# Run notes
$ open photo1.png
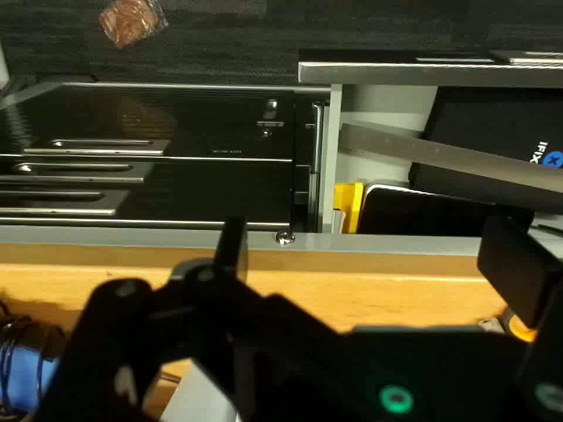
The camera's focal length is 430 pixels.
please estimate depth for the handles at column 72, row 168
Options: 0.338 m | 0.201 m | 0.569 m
0.569 m
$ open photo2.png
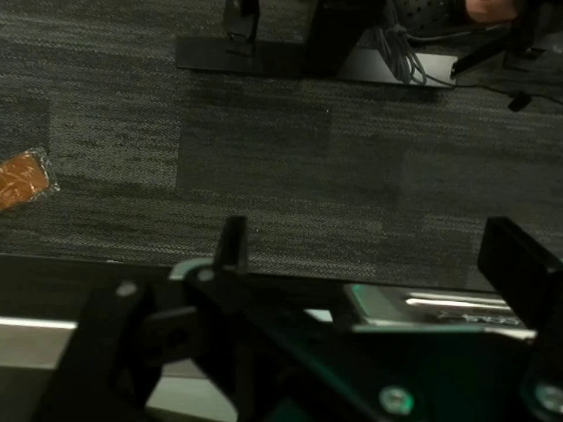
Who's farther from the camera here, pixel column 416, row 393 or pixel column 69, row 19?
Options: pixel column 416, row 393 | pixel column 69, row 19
pixel column 69, row 19
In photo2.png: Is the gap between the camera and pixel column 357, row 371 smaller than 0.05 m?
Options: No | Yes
No
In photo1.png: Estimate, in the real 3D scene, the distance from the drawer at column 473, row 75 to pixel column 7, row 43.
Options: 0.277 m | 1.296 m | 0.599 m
1.296 m
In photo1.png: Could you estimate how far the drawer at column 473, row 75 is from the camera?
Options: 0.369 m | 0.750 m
0.369 m
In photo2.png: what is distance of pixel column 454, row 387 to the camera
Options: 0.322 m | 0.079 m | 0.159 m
0.079 m
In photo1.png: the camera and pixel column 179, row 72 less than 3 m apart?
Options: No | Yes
Yes
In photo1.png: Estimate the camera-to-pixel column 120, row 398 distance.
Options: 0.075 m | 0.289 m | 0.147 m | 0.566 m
0.075 m
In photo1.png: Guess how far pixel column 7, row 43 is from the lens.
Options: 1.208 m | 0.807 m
1.208 m
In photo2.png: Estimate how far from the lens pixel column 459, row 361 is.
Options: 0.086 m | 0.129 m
0.086 m
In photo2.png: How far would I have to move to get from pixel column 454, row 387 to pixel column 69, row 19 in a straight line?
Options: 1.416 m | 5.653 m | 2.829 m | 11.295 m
1.416 m
